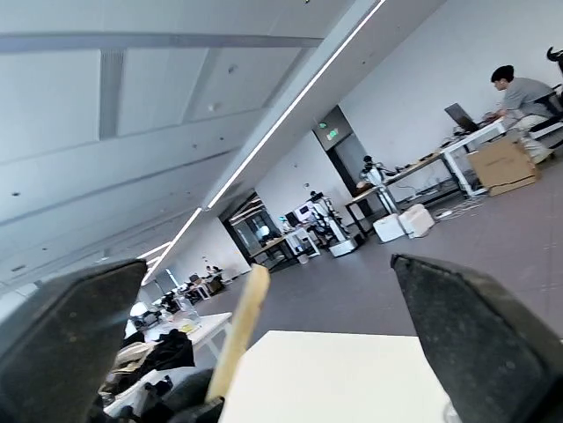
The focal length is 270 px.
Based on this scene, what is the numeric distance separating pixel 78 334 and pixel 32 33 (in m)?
2.036

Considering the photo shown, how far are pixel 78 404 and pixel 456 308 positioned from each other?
95 mm

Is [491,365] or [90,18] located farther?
[90,18]

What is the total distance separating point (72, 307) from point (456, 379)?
9.4 centimetres

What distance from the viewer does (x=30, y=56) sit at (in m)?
1.427

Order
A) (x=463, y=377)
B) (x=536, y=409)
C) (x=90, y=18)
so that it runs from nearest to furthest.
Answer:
(x=536, y=409) → (x=463, y=377) → (x=90, y=18)

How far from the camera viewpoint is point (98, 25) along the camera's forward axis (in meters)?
1.478

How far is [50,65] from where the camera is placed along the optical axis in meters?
1.531

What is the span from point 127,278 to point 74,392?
3.1 centimetres

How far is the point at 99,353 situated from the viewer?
71 mm

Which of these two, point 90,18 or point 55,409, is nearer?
point 55,409

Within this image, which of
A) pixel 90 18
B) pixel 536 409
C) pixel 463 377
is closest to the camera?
pixel 536 409

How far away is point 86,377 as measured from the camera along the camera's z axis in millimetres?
67

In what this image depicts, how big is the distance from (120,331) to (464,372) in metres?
0.092

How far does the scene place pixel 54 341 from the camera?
57mm

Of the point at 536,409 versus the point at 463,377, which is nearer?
the point at 536,409

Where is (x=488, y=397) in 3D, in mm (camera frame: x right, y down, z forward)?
(44, 34, 55)

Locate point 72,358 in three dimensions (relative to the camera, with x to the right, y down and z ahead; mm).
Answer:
(-48, 29, 62)

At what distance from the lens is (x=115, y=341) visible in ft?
0.252

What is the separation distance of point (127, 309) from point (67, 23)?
2023 mm

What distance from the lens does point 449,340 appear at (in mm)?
68

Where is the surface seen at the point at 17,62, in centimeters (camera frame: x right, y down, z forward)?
(-142.3, -92.1, 140.4)

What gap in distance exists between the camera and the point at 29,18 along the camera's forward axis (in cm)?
125.1
